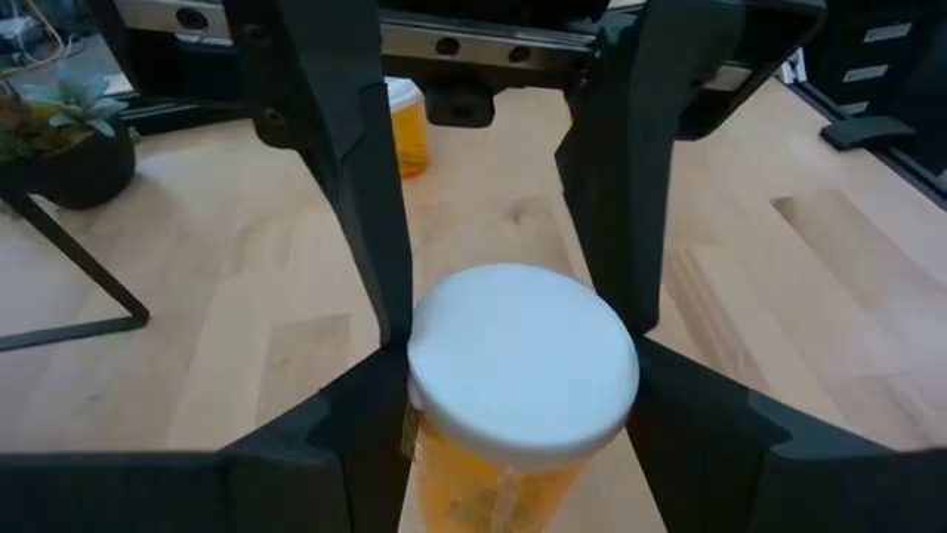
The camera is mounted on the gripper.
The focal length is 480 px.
> With the gripper opened to 7 centimetres, will the cap located at (524, 357) fit between the fingers? Answer in JSON.
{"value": true}
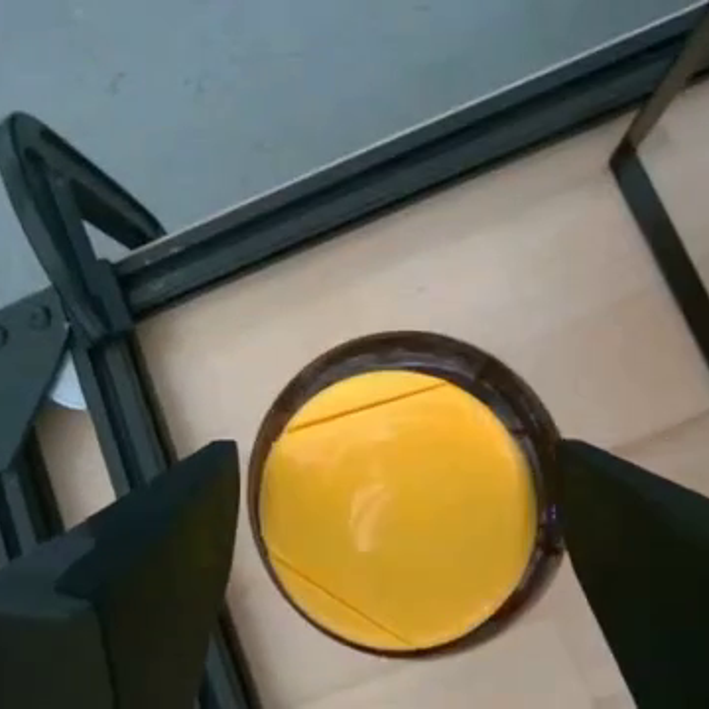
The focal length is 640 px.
> With the gripper opened to 9 centimetres, will the yellow cap located at (398, 495) fit between the fingers? Answer in JSON.
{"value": true}
